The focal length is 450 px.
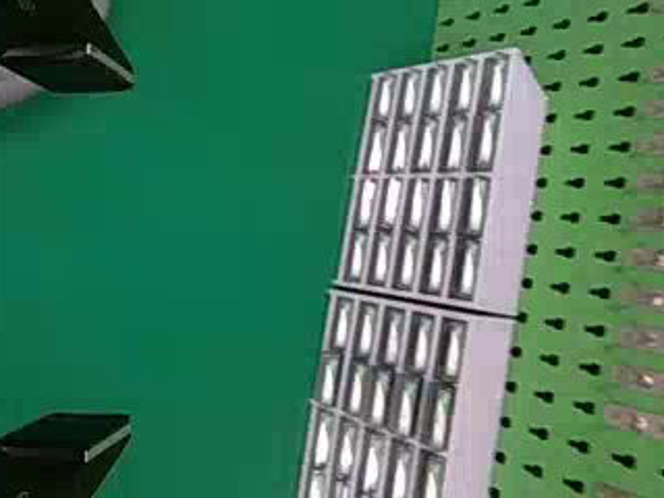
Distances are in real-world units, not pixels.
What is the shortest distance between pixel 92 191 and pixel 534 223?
0.565 m

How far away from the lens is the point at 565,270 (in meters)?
0.605

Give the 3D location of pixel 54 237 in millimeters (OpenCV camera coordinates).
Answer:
(-252, -10, 415)

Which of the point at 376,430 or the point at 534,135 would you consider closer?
the point at 376,430

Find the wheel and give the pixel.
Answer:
(5,96)

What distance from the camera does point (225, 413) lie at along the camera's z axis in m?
0.565

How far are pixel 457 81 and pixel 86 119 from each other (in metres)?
0.443

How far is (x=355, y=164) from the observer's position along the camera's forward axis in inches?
26.82

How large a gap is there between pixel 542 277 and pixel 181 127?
1.667ft

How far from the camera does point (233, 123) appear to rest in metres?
0.528

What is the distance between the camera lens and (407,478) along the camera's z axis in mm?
532

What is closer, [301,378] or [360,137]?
[301,378]

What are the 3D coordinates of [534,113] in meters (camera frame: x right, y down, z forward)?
(0.287, -0.193, 0.624)

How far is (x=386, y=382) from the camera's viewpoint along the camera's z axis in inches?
22.26

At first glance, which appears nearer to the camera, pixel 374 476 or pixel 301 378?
pixel 374 476

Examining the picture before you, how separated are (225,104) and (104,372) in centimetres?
31.7

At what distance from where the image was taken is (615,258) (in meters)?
0.575

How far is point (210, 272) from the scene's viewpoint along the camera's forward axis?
0.533 metres
